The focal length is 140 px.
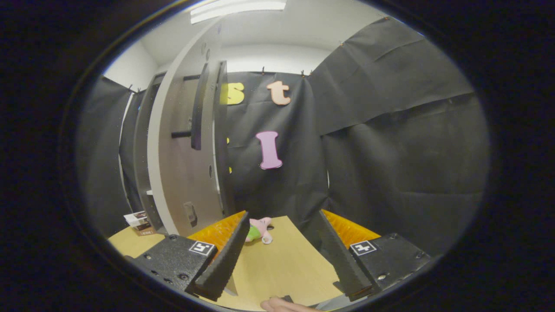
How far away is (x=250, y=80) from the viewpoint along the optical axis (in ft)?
3.470

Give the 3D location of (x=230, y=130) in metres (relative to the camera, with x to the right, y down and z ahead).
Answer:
(-0.406, -0.250, 1.042)

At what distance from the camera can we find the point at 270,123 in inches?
42.38

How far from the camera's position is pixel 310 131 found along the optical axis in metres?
1.063

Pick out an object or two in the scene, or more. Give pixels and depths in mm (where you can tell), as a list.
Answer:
- pale wooden tabletop (277, 268)
- tall white cabinet door (182, 173)
- small pink-and-green shoe (259, 230): 613 mm

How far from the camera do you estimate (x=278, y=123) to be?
1066 mm

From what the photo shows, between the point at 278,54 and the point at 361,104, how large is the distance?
3.792ft

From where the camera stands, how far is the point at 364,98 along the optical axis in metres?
0.531

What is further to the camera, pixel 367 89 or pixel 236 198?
pixel 236 198

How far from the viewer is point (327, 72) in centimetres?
76.8

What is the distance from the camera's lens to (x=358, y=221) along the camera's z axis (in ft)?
2.178

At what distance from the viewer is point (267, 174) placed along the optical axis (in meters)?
1.069

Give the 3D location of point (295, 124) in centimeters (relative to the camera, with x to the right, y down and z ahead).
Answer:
(10.9, -30.8, 109.2)

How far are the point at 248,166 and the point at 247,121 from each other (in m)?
0.410

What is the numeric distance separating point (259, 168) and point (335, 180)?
57.3 cm

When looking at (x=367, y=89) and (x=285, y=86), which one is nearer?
(x=367, y=89)

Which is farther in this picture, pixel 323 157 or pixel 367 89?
pixel 323 157

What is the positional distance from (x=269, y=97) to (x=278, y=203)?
100.5cm
